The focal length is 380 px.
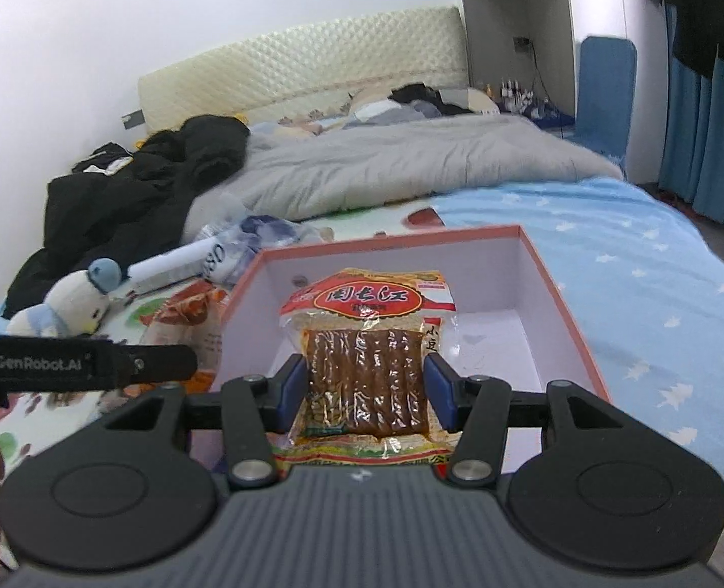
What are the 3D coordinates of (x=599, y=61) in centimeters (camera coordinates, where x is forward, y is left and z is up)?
(114.8, -103.9, 99.2)

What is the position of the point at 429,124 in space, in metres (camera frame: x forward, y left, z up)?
(1.050, -0.206, 0.517)

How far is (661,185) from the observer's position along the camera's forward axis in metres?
1.68

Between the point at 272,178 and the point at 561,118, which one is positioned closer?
the point at 272,178

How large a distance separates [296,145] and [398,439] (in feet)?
3.22

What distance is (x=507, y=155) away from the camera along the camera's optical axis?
733mm

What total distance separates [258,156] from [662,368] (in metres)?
0.94

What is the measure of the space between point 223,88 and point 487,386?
2.09 metres

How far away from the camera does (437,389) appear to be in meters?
0.11

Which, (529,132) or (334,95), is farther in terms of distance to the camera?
(334,95)

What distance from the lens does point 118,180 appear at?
71.6 cm

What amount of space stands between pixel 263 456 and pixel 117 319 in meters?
0.68

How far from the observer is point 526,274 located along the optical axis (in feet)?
1.23

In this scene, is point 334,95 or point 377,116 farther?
point 334,95

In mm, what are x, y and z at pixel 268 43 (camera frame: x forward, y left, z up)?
(1592, 492, 1298)

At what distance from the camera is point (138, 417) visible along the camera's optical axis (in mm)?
74

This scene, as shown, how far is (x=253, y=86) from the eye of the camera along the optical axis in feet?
5.56

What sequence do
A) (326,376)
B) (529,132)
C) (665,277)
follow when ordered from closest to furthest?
(326,376) → (665,277) → (529,132)

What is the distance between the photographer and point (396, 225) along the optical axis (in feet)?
2.22

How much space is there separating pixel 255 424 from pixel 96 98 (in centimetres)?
258.5

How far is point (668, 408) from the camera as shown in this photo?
0.875 feet

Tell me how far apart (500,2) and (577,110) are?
0.75 meters

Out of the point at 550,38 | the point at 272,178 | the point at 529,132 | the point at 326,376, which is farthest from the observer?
the point at 550,38
